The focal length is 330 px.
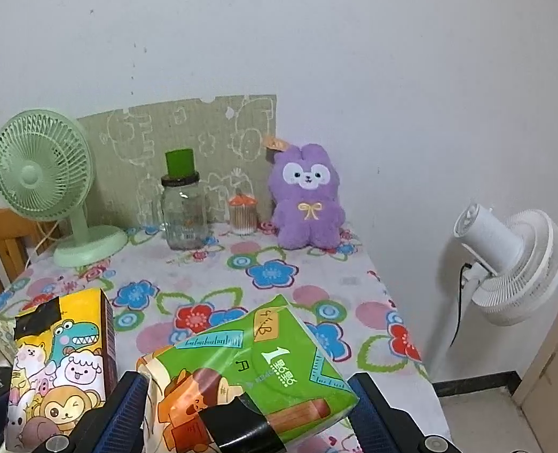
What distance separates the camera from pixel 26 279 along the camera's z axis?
0.515m

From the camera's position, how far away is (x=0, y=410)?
0.084 m

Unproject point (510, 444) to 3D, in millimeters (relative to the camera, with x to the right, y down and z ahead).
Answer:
(944, 763, 830)

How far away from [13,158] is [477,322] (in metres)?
1.292

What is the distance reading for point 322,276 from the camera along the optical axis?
52.3cm

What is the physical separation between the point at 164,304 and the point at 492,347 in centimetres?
114.4

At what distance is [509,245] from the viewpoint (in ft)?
1.931

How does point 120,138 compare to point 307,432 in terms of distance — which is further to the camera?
point 120,138

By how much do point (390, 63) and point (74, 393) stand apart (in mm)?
757

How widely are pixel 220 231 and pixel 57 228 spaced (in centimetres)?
44.3

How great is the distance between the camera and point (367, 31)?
60.4 cm

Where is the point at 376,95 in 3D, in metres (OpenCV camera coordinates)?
(0.214, -0.293, 0.659)

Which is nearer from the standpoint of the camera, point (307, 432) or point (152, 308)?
point (307, 432)

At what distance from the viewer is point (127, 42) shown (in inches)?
22.77

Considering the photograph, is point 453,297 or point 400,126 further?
point 453,297

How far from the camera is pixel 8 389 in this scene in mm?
92

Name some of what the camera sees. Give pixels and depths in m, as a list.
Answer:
- green tissue pack (244, 391): 0.096 m
- white fan (511, 268): 0.586 m

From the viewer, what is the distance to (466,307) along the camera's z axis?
2.245ft
